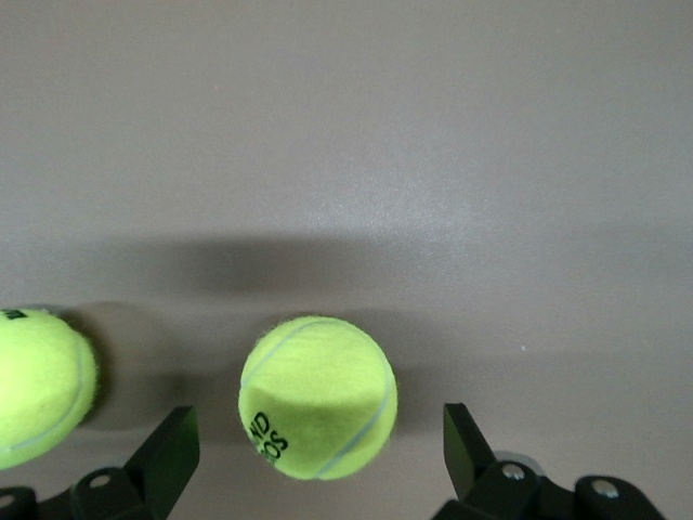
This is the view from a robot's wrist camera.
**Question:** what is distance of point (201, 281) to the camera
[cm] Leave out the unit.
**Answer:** 21.1

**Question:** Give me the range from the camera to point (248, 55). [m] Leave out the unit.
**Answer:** 0.208

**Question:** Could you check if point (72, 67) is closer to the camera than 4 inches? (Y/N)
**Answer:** N

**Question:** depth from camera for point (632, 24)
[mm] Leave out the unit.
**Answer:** 213

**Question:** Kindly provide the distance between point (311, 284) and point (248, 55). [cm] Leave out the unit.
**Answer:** 11.8

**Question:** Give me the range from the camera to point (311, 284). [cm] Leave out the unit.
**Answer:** 21.3

